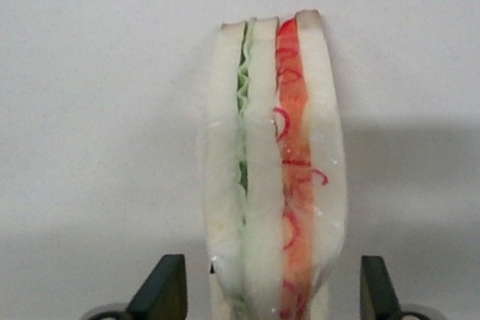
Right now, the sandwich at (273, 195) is 3 cm from the gripper tips.
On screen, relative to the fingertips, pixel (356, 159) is higher.
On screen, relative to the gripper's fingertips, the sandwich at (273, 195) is higher.
